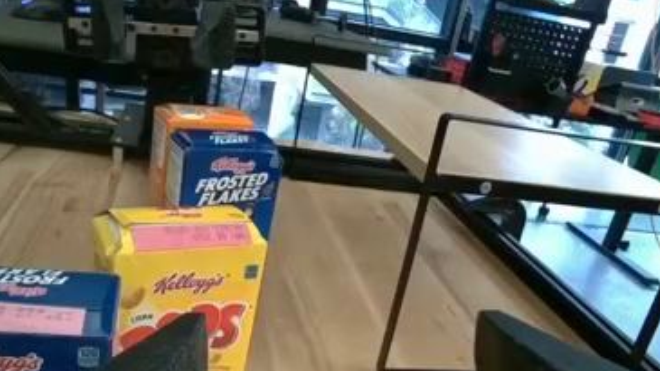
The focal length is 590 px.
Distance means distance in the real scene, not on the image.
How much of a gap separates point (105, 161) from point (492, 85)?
6.464 feet

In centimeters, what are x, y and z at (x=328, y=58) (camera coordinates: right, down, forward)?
(-0.6, -24.2, 115.9)

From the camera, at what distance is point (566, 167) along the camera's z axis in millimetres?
421

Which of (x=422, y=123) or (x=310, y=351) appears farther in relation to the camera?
(x=422, y=123)

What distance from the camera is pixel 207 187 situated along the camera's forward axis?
0.406 m

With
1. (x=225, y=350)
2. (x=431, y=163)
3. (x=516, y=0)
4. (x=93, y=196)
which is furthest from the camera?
(x=516, y=0)

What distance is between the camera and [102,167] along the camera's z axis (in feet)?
2.184

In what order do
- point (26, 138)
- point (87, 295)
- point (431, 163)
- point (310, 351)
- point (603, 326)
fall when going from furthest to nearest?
point (26, 138), point (603, 326), point (310, 351), point (431, 163), point (87, 295)

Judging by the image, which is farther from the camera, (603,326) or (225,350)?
(603,326)

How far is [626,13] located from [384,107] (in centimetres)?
404.7

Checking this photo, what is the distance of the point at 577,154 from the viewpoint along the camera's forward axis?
46.9 cm

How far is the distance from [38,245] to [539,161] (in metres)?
0.395

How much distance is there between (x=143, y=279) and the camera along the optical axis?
0.799 feet

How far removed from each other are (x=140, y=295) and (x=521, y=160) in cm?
27.9

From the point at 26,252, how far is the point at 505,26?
2.160 metres

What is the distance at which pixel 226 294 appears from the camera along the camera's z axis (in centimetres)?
27.0

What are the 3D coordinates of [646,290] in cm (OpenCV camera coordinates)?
(159.2, 53.4, 301.3)

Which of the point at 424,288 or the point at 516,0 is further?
the point at 516,0

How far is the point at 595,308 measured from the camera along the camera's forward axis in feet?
1.725

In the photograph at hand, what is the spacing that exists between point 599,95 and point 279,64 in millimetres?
2181

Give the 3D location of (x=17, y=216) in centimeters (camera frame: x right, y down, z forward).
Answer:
(-28.2, 2.7, 50.8)

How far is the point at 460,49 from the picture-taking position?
12.472 feet

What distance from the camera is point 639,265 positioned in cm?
331.2
